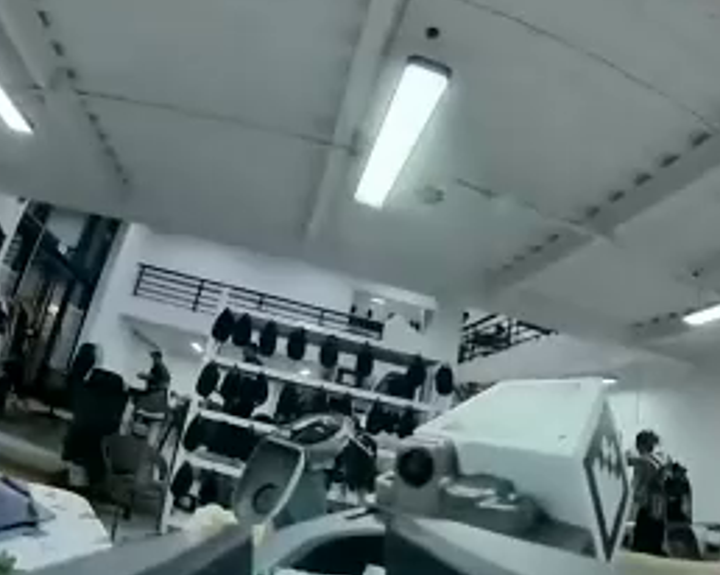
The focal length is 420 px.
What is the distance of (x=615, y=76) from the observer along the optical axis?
1846 millimetres

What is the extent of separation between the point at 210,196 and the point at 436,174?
2.07 meters

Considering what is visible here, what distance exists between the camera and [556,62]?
6.135ft

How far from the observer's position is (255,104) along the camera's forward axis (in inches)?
98.88

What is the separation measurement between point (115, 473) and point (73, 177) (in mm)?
2898

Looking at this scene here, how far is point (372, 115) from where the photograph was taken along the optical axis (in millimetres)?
2484

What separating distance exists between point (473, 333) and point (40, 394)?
18.690 feet

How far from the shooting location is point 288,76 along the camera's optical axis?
226.1 cm

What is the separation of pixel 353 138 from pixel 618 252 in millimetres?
2387

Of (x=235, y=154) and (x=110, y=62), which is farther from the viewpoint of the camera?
(x=235, y=154)

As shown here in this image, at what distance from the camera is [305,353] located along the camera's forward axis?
3227 millimetres

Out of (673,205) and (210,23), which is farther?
(673,205)

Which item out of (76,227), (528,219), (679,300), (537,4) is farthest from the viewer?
(76,227)

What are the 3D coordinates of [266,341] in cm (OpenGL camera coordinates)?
(-72.5, -42.2, -318.9)

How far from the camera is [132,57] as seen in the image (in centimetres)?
218.7

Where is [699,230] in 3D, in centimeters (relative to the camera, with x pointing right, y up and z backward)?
(251.3, 45.8, -272.5)

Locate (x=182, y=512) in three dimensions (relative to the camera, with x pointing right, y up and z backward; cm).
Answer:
(-128.0, -164.7, -265.5)

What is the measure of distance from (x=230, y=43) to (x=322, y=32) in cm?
52.5

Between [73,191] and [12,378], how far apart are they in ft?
8.41

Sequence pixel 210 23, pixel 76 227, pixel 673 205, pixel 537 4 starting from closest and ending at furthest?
1. pixel 537 4
2. pixel 210 23
3. pixel 673 205
4. pixel 76 227

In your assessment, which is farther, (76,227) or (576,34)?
(76,227)

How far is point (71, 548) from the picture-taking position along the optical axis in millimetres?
710

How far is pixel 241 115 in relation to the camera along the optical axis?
2639mm
